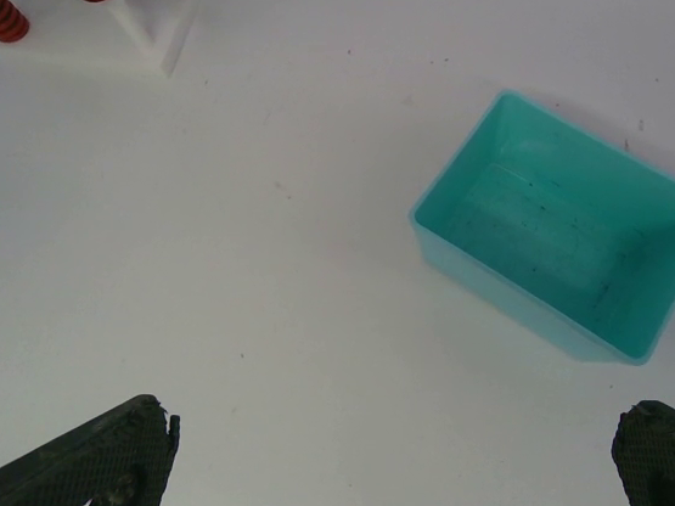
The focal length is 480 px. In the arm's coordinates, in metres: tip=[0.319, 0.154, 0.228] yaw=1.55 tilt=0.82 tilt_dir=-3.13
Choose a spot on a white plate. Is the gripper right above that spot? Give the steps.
White plate: pixel (144, 40)
Going straight down, the gripper lands at: (402, 434)
Offset right in the image ≈ -0.206 m
Offset up in the image ≈ 0.304 m
Image right, in the arm's axes = (cos(yaw), sin(yaw)) = (cos(1.55), sin(1.55)) = (0.021, 1.000)
Image up, in the arm's axes = (-sin(yaw), cos(yaw)) = (-1.000, 0.021)
Move = offset right × image right + offset up × image up = -0.206 × (0.021, 1.000) + 0.304 × (-1.000, 0.021) = (-0.308, -0.200) m
Target = tip + move = (0.319, 0.154) + (-0.308, -0.200) = (0.011, -0.046) m
Length of the move = √((-0.308)² + (-0.200)²) = 0.367 m
Lined up (within 0.02 m)? 0.367 ≥ 0.02, so no
